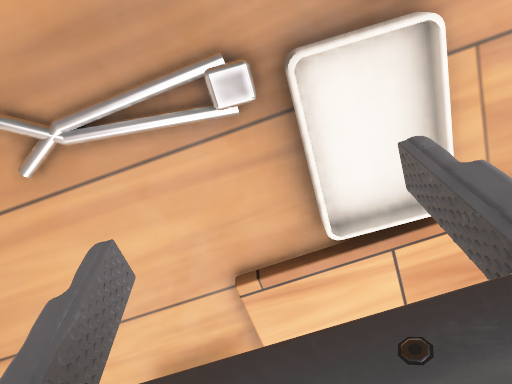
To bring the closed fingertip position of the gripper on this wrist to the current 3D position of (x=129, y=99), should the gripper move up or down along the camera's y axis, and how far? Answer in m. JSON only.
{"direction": "up", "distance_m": 0.064}

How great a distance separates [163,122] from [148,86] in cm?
2.3

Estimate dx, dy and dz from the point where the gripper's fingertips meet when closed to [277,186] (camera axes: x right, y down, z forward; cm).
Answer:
(1.4, -1.2, 12.9)

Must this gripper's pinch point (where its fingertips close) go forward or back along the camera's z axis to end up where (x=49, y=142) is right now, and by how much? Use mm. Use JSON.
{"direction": "forward", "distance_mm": 96}

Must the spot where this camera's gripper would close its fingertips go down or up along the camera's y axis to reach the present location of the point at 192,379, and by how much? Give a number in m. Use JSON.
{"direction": "down", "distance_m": 0.022}

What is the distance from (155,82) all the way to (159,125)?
0.085 feet

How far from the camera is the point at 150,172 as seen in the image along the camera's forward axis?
0.892 ft

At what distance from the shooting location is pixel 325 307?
31.4 cm

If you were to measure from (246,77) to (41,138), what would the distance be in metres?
0.133

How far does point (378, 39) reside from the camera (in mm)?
238

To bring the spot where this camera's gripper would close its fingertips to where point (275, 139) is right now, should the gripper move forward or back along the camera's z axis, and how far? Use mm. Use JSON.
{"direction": "forward", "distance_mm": 114}

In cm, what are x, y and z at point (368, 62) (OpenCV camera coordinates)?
(6.9, -7.9, 24.4)

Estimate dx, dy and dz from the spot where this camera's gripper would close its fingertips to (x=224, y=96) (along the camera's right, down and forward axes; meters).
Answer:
(-0.020, -0.065, 0.086)

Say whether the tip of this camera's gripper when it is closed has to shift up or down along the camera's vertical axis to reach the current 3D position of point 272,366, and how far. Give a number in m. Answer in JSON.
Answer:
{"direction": "down", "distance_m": 0.018}

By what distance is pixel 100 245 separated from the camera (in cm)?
15.0

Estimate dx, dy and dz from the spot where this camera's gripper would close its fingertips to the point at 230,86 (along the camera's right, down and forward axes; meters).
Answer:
(-0.016, -0.070, 0.083)

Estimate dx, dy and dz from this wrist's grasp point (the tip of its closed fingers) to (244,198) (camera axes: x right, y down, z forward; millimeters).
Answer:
(-9, -4, 132)

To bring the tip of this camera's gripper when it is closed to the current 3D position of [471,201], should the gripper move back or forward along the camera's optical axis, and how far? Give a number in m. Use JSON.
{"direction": "back", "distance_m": 0.053}

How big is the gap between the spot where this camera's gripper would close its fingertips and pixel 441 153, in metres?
0.066

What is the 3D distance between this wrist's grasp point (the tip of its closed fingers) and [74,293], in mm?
68
